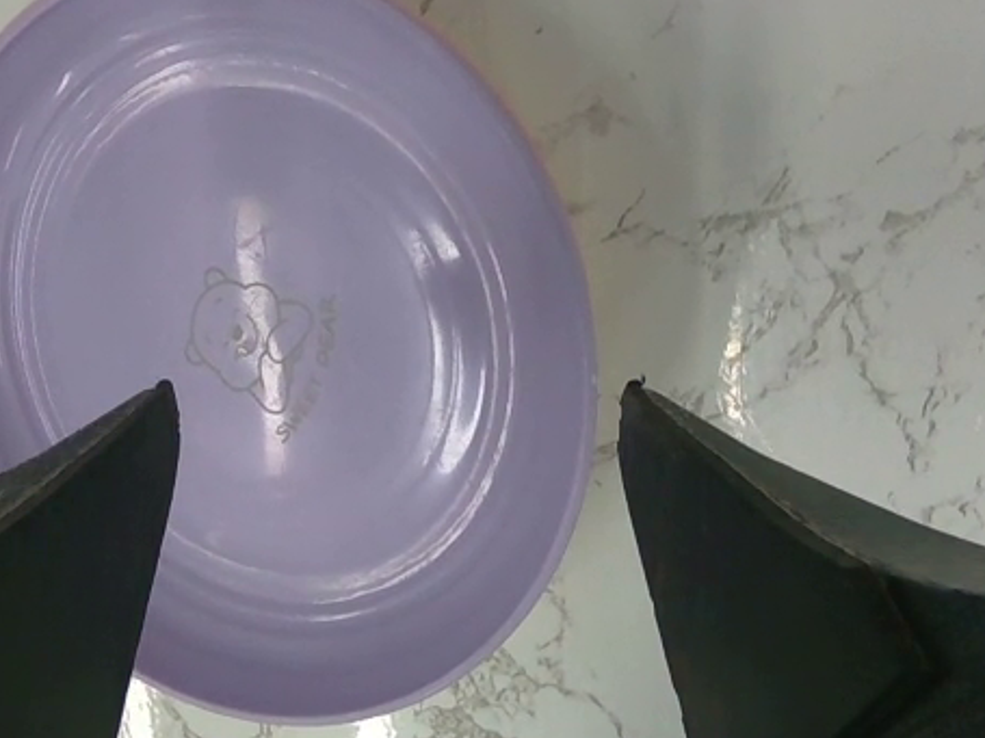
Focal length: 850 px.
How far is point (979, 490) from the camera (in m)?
0.21
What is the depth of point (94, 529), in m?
0.11
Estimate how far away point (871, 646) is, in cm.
6.9
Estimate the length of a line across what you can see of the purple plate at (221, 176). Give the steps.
Physical span ≈ 19.2 cm
Edge pixels: (3, 35), (525, 614)
Apparent span = √((525 - 3)² + (614 - 35)²) = 780 px
